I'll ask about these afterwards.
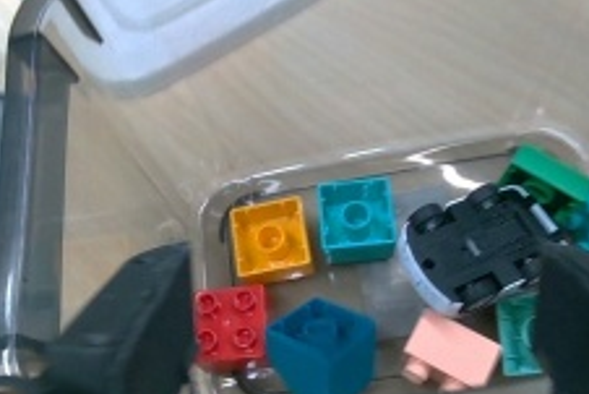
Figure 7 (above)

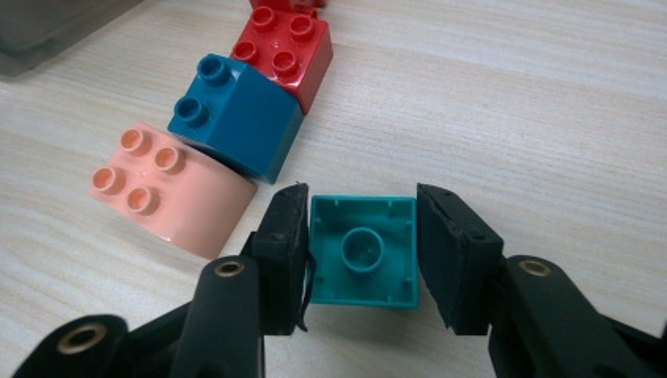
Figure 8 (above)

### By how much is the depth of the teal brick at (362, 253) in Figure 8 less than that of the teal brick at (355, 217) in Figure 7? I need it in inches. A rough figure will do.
6 inches

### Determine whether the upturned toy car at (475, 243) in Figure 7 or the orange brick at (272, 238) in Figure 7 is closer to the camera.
the upturned toy car

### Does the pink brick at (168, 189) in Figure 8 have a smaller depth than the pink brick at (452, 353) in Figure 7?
yes

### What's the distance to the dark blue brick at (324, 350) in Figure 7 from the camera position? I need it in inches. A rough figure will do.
approximately 8 inches

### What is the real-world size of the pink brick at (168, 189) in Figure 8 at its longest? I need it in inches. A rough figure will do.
approximately 2 inches

